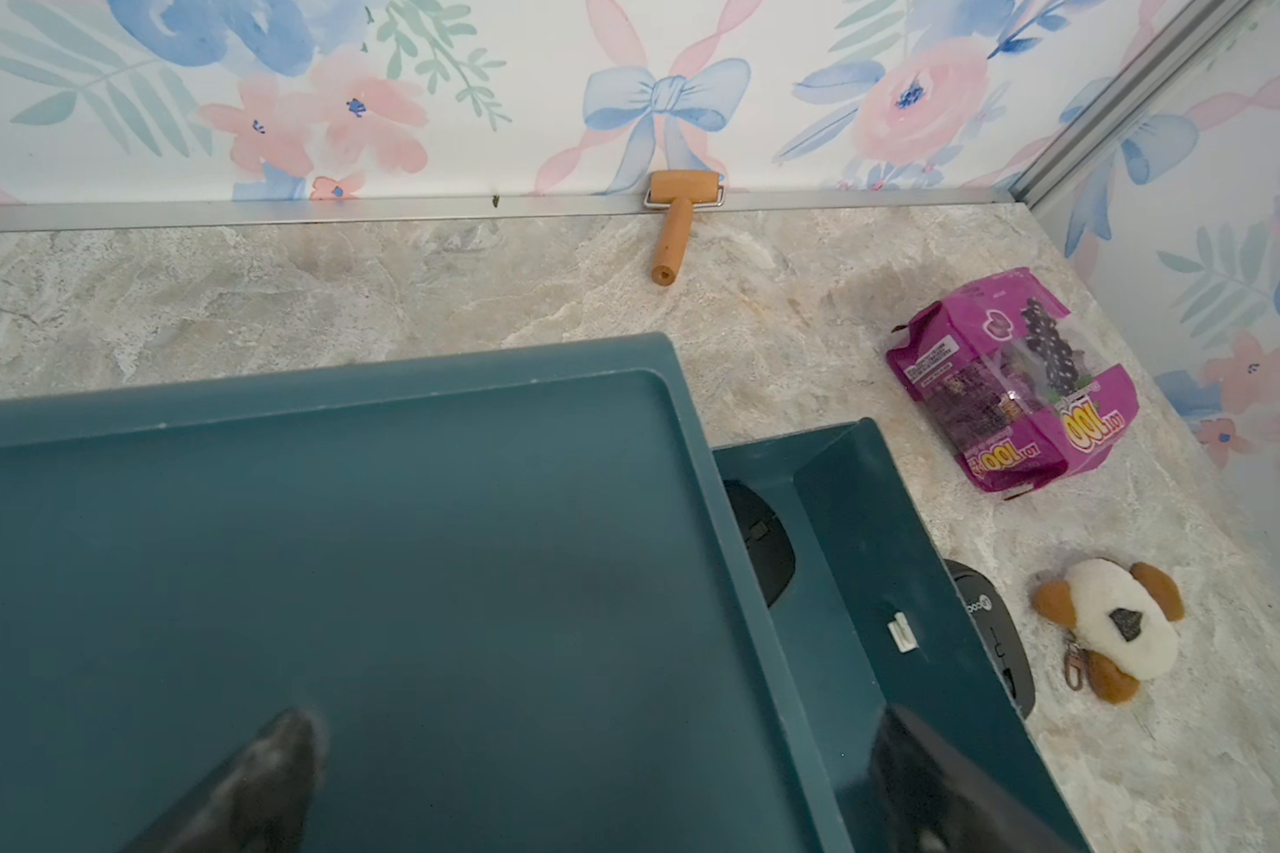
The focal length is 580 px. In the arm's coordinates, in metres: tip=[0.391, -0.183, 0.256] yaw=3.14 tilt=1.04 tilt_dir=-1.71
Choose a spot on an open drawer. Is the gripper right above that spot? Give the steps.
Open drawer: at (848, 503)
Going straight down, the gripper lands at: (576, 738)
Offset right in the picture ~ 0.168 m
Offset up in the picture ~ 0.110 m
Picture right, in the arm's axes = (cos(yaw), sin(yaw)) = (cos(3.14), sin(3.14)) = (-1.000, 0.002)
Picture up, in the arm's axes = (-sin(yaw), cos(yaw)) = (-0.002, -1.000)
Move = offset right * picture right + offset up * picture up = 0.168 * (-1.000, 0.002) + 0.110 * (-0.002, -1.000) = (-0.168, -0.110) m
New position = tip + move = (0.391, -0.183) + (-0.168, -0.110) = (0.223, -0.293) m
Distance to move = sqrt((-0.168)**2 + (-0.110)**2) = 0.201 m
Lined up (within 0.02 m)? 0.201 >= 0.02, so no
